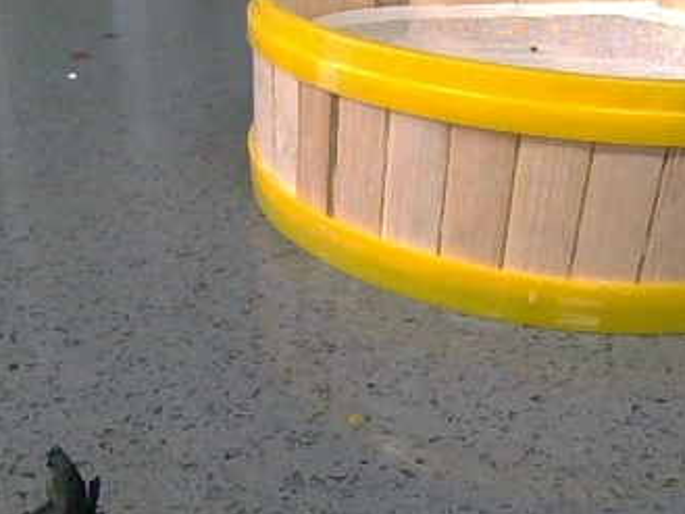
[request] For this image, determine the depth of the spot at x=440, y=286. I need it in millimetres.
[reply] around 229 millimetres
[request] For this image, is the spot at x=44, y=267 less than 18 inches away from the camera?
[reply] yes
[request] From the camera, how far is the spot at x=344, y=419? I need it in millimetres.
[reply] around 187 millimetres
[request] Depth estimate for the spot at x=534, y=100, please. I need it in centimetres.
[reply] around 20.0 centimetres
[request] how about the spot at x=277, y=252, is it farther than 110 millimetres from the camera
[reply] yes
